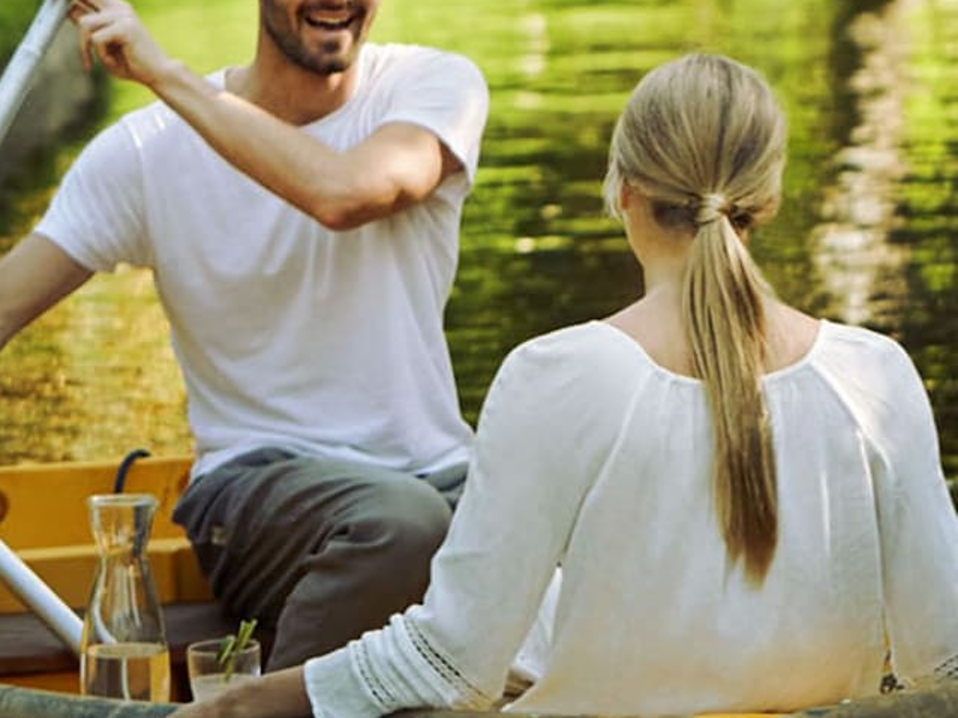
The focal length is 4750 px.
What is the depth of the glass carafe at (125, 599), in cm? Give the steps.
Endpoints: (125, 494), (125, 700)
Real span ≈ 31.8 cm
Apparent span = 700 - 494 = 206 px
Depth = focal length · real span / apparent span = 4750 · 31.8 / 206 = 733.3 cm
